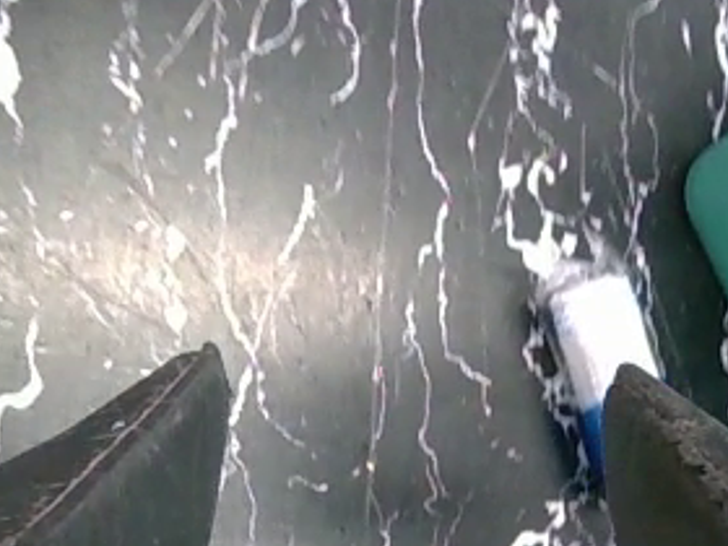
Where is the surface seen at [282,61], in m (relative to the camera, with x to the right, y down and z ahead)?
(-0.026, -0.069, 0.331)

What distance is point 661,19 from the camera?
0.40 meters

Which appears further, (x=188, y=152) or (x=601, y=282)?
(x=601, y=282)

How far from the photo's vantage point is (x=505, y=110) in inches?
14.39

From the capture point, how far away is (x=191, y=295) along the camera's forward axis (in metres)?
0.31

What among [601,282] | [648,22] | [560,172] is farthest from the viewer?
[648,22]

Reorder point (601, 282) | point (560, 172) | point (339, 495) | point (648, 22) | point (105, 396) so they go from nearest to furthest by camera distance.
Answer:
point (105, 396)
point (339, 495)
point (601, 282)
point (560, 172)
point (648, 22)

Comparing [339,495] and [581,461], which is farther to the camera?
[581,461]

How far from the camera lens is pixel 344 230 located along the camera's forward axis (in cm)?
33.5

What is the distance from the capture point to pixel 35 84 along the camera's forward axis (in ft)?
0.98

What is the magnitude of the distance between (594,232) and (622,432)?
0.25 metres

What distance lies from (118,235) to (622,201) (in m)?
0.19

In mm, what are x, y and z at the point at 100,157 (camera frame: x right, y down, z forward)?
(-77, -34, 304)

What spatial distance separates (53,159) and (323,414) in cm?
11.3

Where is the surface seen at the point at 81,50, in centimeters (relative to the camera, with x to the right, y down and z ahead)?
(-8.3, -6.6, 30.5)

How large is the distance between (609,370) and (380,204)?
0.10 m

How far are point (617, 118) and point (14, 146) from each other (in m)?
0.22

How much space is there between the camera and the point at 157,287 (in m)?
0.31

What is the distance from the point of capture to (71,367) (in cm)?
29.6

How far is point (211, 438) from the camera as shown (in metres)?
0.15

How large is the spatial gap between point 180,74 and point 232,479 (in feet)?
0.41

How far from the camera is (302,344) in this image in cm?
32.5

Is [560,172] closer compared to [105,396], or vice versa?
[105,396]
